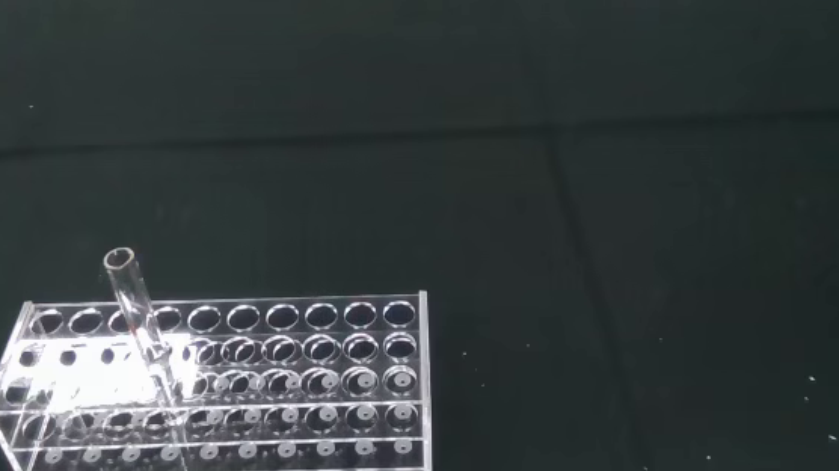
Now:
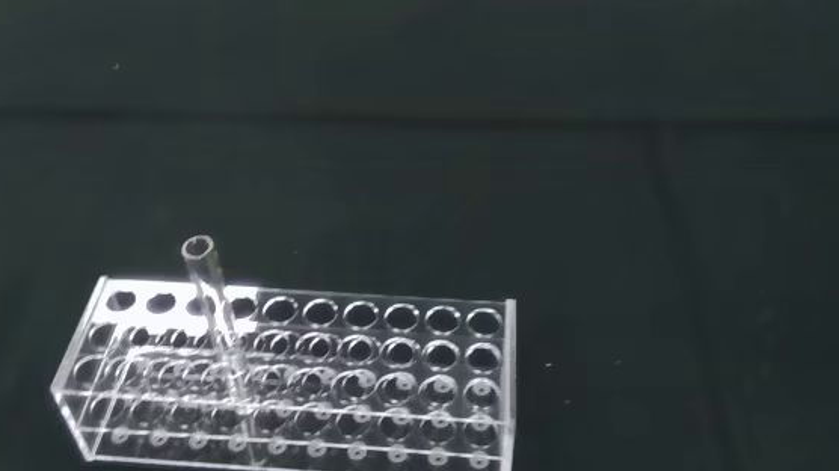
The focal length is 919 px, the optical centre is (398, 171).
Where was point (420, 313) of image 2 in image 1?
[338, 310]
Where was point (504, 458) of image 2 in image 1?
[425, 438]
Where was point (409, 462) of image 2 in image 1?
[337, 454]
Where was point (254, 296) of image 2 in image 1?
[178, 308]
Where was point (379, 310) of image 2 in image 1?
[299, 311]
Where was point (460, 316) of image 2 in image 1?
[377, 310]
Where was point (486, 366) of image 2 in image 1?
[403, 354]
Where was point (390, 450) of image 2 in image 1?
[318, 442]
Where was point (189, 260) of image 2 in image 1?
[111, 271]
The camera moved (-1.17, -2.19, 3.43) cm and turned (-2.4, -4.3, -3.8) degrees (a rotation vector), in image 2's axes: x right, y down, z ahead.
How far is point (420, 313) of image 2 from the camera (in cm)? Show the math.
Match in image 1: (338, 310)
Lens distortion: small
Without the rotation = (338, 310) rotated by (2.4, 4.3, 3.8) degrees = (399, 269)
Parallax in y = 269 − 313 = -44 px
Pixels from centre = 269 − 171 = 98 px
Depth = (focal length × move down − pixels from centre × move ahead) ÷ parallax = (919 × (-2.19) − 98 × 3.43) ÷ (-44) = (-2012.61 − 336.14) ÷ (-44) = -2348.75 ÷ (-44) = 53.4 cm
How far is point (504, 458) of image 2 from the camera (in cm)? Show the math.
Match in image 1: (425, 438)
Lens distortion: small
Without the rotation = (425, 438) rotated by (2.4, 4.3, 3.8) degrees = (477, 401)
Parallax in y = 401 − 458 = -57 px
Pixels from centre = 401 − 171 = 230 px
Depth = (focal length × move down − pixels from centre × move ahead) ÷ parallax = (919 × (-2.19) − 230 × 3.43) ÷ (-57) = (-2012.61 − 788.9) ÷ (-57) = -2801.51 ÷ (-57) = 49.1 cm
